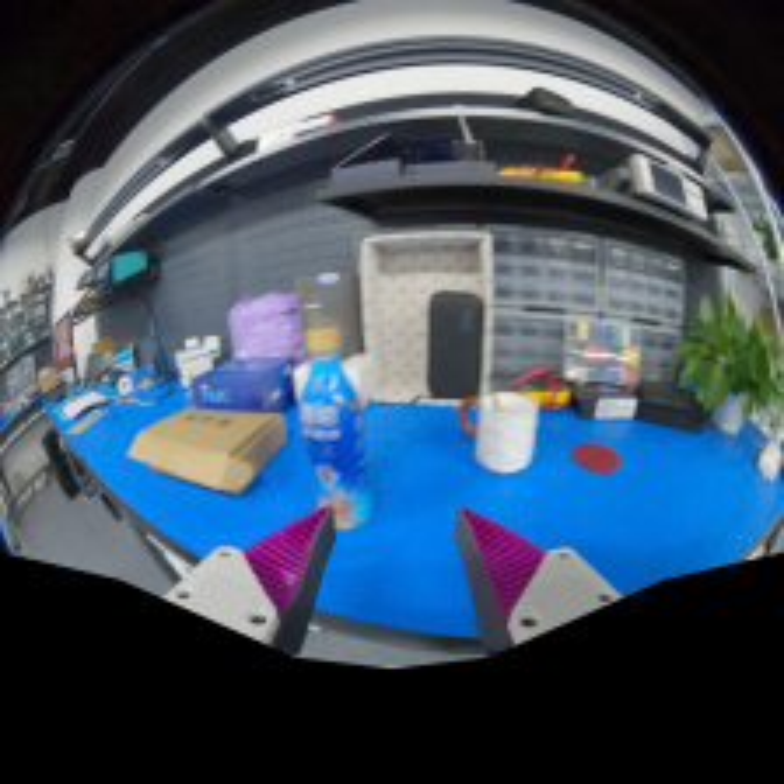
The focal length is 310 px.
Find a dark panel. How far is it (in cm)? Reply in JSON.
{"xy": [435, 334], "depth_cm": 56.2}
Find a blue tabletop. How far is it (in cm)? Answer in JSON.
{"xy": [631, 491], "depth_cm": 27.1}
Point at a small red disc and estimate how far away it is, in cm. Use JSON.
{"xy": [596, 456], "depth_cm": 35.5}
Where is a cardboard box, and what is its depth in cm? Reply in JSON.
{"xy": [211, 449], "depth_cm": 32.1}
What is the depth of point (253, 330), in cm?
71.8
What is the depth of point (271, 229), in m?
0.87
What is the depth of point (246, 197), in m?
0.84
